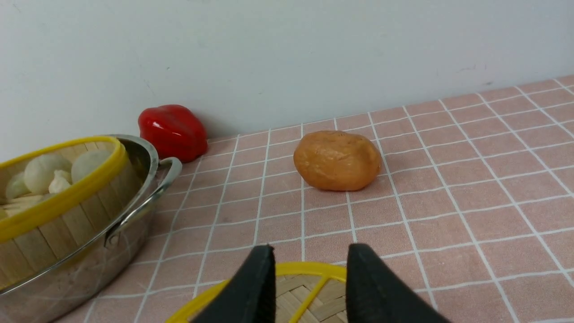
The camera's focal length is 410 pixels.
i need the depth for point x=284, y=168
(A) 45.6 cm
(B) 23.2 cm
A
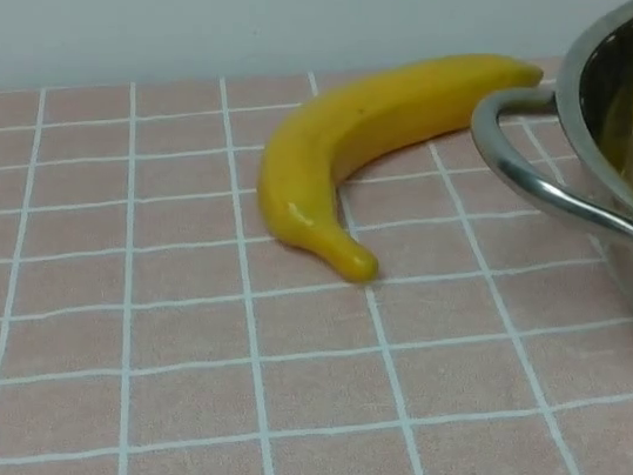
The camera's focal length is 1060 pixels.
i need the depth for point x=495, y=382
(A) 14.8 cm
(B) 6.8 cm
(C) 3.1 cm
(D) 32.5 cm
D
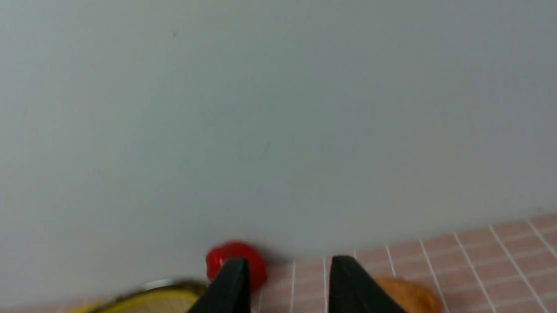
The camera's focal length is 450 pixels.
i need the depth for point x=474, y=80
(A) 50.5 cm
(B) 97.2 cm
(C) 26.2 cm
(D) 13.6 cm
A
